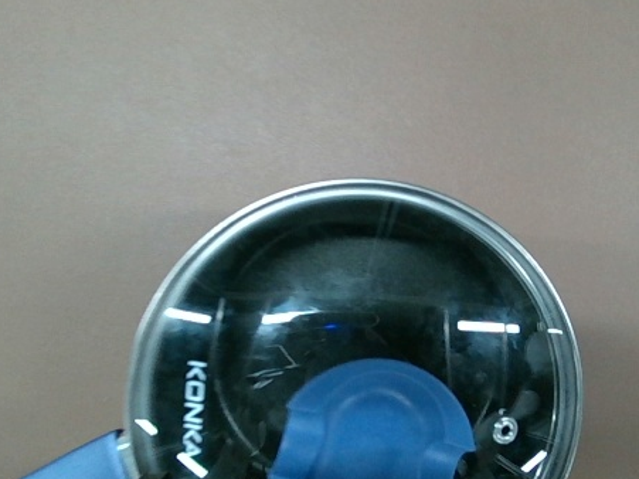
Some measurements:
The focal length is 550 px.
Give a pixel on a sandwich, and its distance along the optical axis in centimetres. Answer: sandwich not found
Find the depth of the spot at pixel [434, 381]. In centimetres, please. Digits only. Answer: 16.2
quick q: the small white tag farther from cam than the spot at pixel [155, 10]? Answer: small white tag not visible
